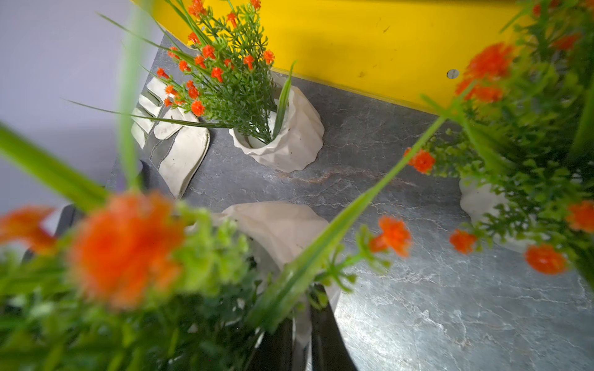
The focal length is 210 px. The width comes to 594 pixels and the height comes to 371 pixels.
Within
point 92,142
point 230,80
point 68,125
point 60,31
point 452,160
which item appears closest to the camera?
point 452,160

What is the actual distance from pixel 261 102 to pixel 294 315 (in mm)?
147

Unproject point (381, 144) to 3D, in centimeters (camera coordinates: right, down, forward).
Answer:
(9.3, -3.8, 23.2)

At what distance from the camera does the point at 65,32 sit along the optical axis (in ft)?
1.224

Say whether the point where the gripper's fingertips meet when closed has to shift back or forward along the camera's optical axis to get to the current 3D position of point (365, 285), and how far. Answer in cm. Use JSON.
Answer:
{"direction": "forward", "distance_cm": 12.3}

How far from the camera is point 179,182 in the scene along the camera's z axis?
1.174ft

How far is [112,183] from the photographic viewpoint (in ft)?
1.548

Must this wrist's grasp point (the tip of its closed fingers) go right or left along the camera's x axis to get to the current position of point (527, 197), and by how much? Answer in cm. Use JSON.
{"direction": "right", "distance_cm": 8.5}

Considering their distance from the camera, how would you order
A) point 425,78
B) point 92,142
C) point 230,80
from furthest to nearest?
point 92,142 > point 425,78 > point 230,80

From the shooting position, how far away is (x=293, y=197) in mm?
270

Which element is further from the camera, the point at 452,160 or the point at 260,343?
the point at 452,160

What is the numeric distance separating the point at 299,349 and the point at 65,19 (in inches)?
23.59

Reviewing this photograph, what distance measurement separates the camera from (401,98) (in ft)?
0.728

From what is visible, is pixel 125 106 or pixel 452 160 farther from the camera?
pixel 125 106

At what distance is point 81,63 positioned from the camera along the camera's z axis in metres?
0.403

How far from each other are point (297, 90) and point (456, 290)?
0.231 m

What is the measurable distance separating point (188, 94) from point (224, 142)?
0.626ft

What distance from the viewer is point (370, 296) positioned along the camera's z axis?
215mm

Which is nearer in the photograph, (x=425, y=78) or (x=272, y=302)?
(x=272, y=302)

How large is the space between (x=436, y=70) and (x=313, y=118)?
0.130 meters

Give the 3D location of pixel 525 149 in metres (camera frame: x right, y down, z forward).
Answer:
(0.084, -0.010, 0.076)

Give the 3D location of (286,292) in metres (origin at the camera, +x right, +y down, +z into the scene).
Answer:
(-0.005, 0.042, 0.083)

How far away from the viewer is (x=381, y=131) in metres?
0.235

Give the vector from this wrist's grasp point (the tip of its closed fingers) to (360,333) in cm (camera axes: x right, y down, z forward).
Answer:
(6.3, 9.6, 11.9)

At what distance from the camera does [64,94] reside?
16.03 inches

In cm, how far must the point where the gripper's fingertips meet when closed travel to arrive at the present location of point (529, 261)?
8.2

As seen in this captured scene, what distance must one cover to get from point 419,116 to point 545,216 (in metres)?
0.173
